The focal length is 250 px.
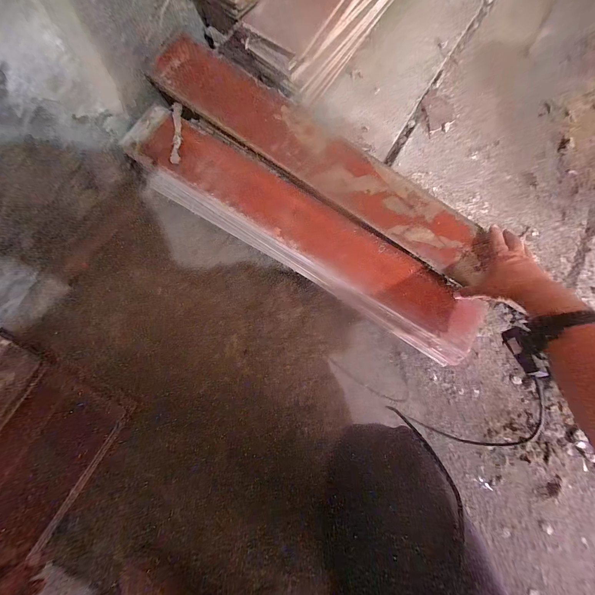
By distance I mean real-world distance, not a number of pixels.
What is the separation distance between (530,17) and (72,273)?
4.495 feet

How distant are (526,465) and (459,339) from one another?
1.141 ft

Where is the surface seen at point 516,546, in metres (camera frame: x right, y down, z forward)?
(0.460, 0.524, 0.530)

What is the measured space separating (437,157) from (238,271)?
562 mm

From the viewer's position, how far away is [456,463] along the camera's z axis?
552mm

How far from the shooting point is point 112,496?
486mm

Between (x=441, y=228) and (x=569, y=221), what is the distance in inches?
15.72

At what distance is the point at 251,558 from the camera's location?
0.486 meters

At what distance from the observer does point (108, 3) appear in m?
0.389

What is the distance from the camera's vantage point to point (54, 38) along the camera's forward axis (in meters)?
0.359

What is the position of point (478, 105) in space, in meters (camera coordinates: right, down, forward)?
(0.465, -0.494, 0.648)

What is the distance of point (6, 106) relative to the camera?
0.364 metres

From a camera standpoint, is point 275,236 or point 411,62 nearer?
point 275,236

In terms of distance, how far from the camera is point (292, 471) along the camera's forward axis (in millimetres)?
544

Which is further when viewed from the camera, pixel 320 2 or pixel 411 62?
pixel 411 62

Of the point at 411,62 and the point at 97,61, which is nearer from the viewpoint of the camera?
the point at 97,61

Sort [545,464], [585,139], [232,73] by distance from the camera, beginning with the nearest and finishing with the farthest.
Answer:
[232,73] → [545,464] → [585,139]

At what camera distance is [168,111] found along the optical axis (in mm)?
507

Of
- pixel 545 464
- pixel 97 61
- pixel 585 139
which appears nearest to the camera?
pixel 97 61

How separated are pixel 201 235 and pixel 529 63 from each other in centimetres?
98.8

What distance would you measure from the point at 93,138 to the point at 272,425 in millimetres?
683

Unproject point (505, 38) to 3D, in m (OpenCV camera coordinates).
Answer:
(0.591, -0.736, 0.716)

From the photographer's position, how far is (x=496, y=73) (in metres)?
0.672
